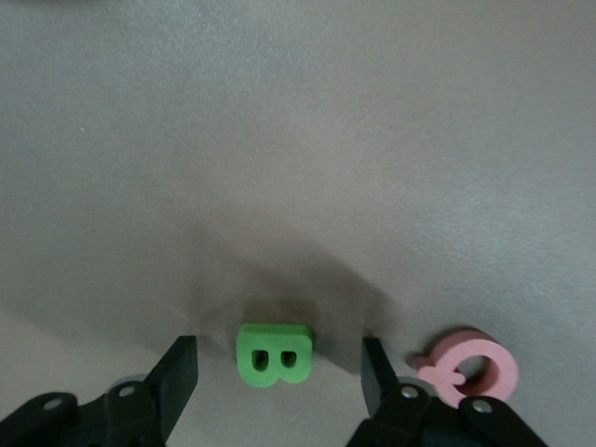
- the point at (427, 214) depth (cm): 13.9
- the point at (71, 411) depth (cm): 10.2
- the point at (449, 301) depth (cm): 14.5
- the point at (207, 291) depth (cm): 15.1
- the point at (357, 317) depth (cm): 15.0
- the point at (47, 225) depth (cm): 14.9
